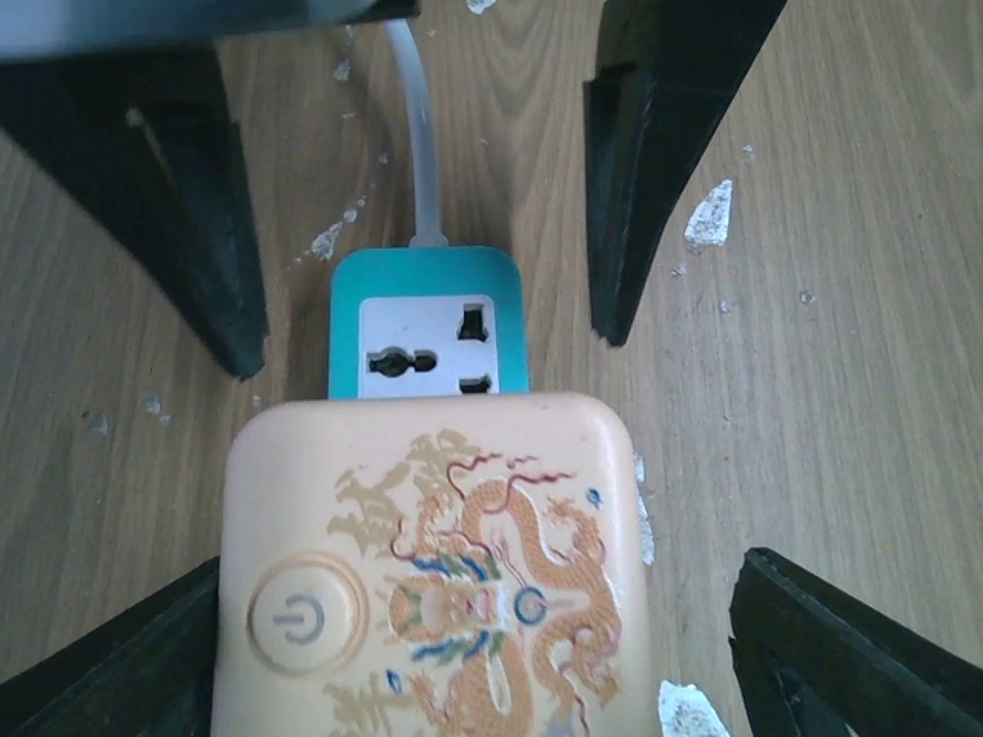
Prompt: To get the power button at 309,607 more centred, should the arm rotate the camera a bit right?
A: yes
B: no
Response: B

Prompt: If the white power strip at 424,346 were put where the power button at 309,607 is and the power button at 309,607 where the white power strip at 424,346 is, would the power button at 309,607 be moving toward the camera?
A: no
B: yes
Response: A

Prompt: Of the statements the power button at 309,607 is nearer or the white power strip at 424,346 is nearer, regarding closeness to the lens, which one holds?
A: the power button is nearer
B: the white power strip is nearer
Response: A

